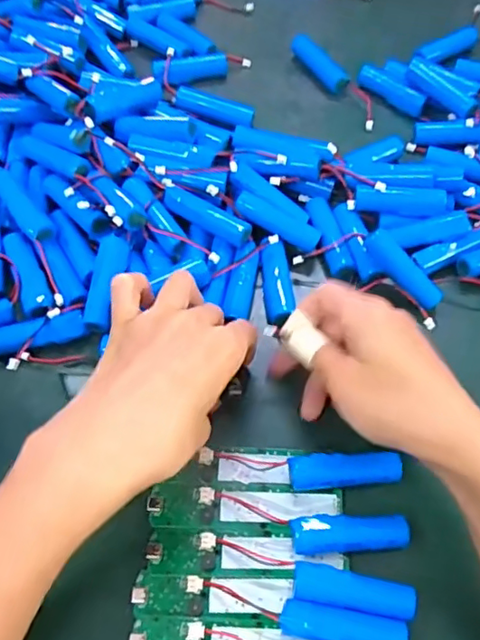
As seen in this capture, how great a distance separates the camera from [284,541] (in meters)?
0.33

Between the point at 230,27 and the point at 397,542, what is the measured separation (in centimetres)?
49.1

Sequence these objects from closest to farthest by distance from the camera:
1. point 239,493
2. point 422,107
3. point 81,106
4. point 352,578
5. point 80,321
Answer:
point 352,578 < point 239,493 < point 80,321 < point 81,106 < point 422,107

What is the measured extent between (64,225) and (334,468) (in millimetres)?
261

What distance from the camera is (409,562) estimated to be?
323 mm

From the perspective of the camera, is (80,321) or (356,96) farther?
(356,96)

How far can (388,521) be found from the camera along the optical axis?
318mm

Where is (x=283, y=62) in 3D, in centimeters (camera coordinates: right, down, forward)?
(4.1, -24.0, 54.2)

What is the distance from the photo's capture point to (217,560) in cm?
32.4

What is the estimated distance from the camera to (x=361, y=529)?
31.6 centimetres

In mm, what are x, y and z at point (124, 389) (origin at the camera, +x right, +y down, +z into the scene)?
(-57, 34, 280)

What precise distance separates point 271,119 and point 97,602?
0.40m

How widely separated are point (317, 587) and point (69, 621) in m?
0.15

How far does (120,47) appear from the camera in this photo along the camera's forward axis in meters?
0.55

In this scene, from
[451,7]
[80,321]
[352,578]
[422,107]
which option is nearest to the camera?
[352,578]

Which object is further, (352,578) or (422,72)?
(422,72)

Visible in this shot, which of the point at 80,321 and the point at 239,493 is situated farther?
the point at 80,321

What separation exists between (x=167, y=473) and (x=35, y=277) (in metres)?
0.20

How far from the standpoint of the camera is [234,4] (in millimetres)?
584

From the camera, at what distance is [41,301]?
39.5 cm

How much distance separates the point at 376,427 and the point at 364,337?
4.7 centimetres

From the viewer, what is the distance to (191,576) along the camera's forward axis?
12.53 inches

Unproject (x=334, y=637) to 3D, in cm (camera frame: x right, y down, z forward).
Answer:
(4.9, 16.7, 29.1)
